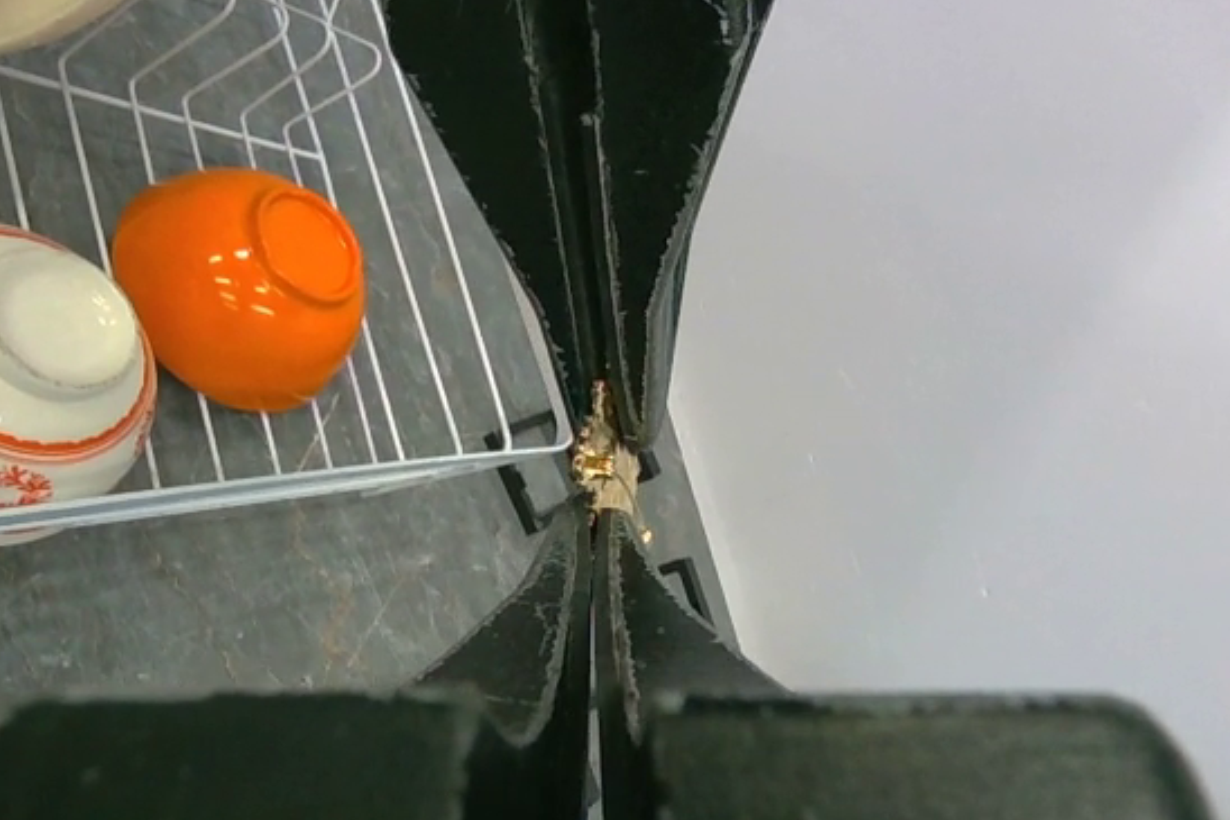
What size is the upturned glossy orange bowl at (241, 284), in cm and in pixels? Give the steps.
Actual size ≈ 9.7 cm
Edge pixels: (189, 385), (286, 180)
Size in pixels = sqrt((286 - 189)^2 + (385 - 180)^2) = 227 px
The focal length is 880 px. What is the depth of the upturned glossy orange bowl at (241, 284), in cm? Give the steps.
Distance = focal length * actual size / size in pixels = 880 * 9.7 / 227 = 37.6 cm
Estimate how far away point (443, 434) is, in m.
0.526
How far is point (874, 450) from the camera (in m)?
0.711
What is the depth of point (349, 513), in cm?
44.4
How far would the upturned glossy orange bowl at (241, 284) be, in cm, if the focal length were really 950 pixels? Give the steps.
Distance = focal length * actual size / size in pixels = 950 * 9.7 / 227 = 40.6 cm
